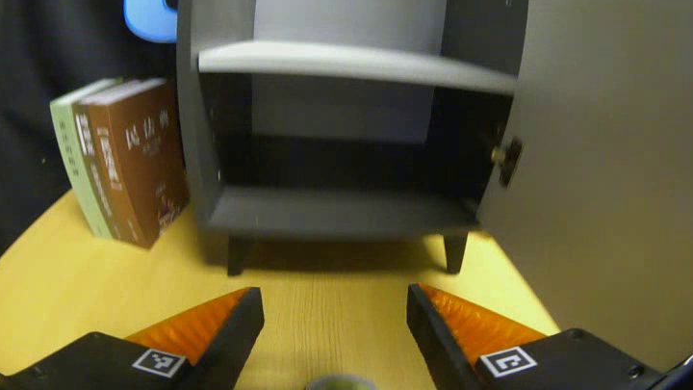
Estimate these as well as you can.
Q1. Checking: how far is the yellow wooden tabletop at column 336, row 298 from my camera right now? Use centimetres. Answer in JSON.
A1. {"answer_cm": 39.9}

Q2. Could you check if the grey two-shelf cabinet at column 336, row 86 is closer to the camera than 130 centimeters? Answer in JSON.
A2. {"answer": true}

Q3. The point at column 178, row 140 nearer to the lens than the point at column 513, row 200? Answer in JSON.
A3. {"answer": false}

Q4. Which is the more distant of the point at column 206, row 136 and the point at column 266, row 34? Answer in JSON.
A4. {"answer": "point at column 266, row 34"}

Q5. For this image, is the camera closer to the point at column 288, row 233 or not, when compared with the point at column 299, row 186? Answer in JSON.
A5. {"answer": true}

